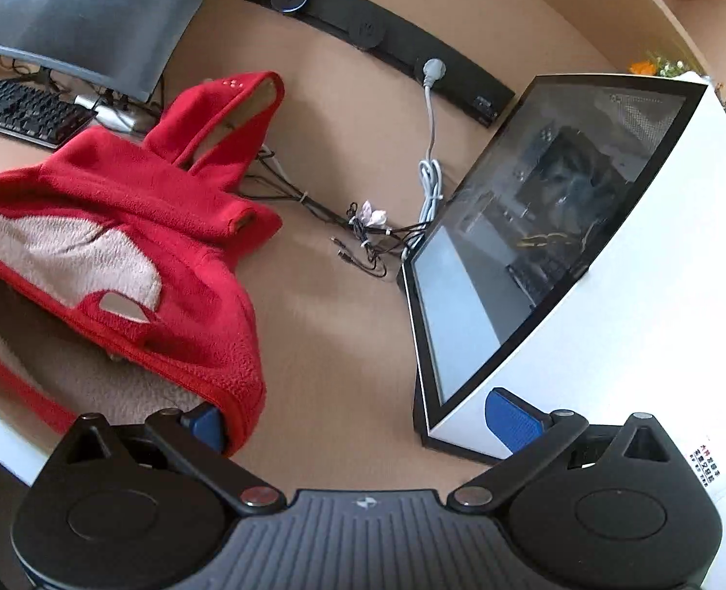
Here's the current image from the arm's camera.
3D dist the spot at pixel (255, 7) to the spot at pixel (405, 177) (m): 0.416
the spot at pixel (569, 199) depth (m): 0.292
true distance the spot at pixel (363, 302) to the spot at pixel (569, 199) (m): 0.288
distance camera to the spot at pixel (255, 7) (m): 0.455
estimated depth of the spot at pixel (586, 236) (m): 0.248
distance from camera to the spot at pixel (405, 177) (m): 0.610
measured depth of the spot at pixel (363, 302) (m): 0.482
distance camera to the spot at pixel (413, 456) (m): 0.310
